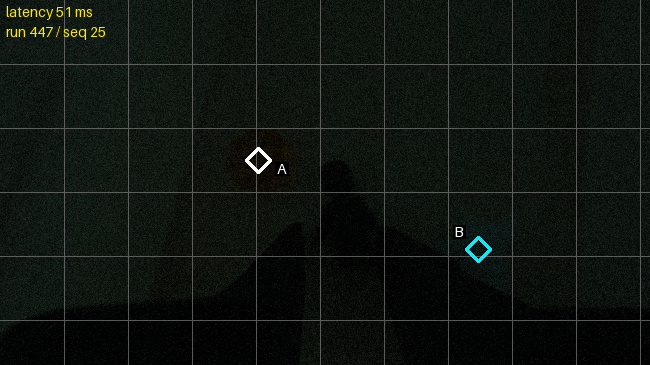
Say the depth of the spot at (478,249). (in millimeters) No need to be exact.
around 105 mm
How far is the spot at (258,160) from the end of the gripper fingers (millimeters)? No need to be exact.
around 45 mm
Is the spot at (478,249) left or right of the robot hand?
right
